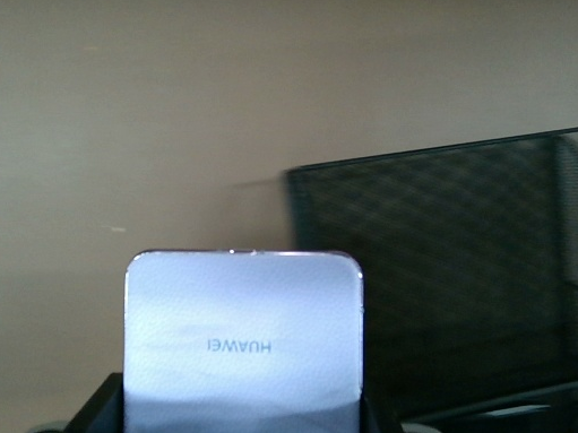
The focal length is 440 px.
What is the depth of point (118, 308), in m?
0.352
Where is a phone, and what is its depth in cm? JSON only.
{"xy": [242, 367], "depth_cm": 13.3}
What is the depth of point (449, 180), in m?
0.370
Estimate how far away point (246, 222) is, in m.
0.357
